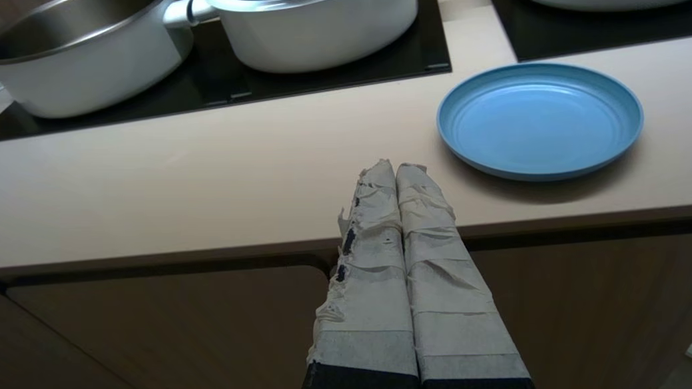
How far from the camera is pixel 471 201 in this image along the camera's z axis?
1.336ft

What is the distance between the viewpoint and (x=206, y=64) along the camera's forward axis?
765 millimetres

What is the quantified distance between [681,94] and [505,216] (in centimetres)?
25.7

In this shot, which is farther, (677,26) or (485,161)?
(677,26)

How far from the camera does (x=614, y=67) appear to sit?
1.664 ft

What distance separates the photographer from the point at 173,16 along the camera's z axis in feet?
2.33

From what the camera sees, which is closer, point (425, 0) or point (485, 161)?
point (485, 161)

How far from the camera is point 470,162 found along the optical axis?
415 mm

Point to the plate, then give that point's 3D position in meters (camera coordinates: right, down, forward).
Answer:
(540, 117), at (0.211, -0.083, 0.463)

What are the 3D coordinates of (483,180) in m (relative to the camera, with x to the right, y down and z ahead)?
(0.136, -0.013, 0.422)

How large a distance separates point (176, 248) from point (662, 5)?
0.68 meters

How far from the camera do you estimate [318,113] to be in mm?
577

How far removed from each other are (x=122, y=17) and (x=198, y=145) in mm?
473

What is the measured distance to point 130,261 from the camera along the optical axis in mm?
468

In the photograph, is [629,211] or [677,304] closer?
[629,211]

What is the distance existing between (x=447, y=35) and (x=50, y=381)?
0.84m

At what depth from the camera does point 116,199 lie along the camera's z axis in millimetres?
541

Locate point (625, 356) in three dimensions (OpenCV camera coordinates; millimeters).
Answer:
(352, 204, 526)
